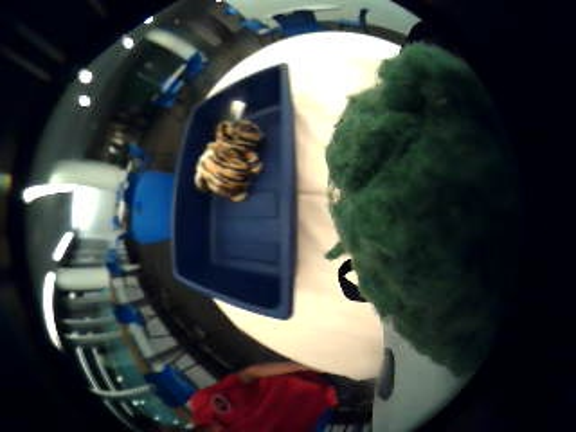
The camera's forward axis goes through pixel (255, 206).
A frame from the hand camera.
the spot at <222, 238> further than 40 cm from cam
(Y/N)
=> N.
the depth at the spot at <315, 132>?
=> 22.5 cm.
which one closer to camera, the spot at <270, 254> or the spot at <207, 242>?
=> The spot at <270, 254>.
